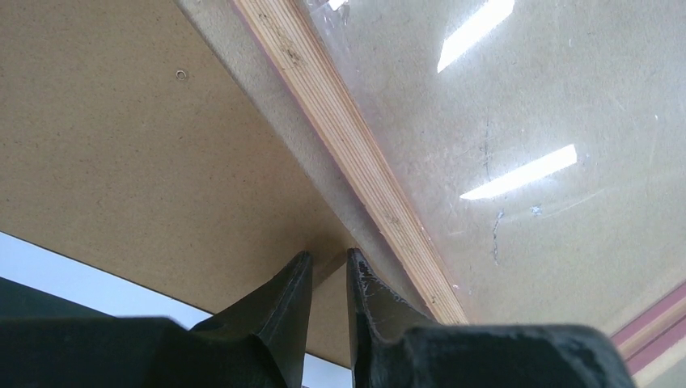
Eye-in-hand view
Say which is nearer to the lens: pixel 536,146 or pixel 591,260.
pixel 536,146

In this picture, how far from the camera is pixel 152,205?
5.2 inches

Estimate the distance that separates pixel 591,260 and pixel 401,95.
5.9 inches

